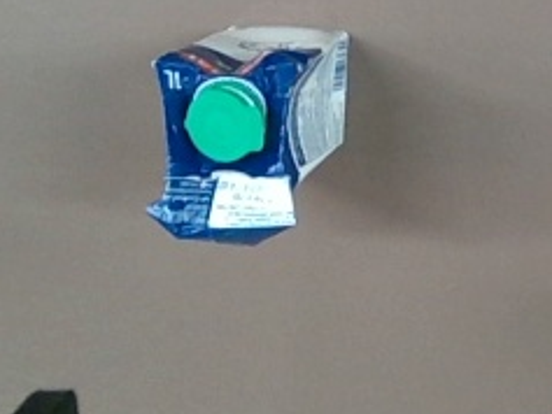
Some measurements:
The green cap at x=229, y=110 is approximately 1.3 in in width.
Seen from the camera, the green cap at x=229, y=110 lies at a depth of 14.0 in.
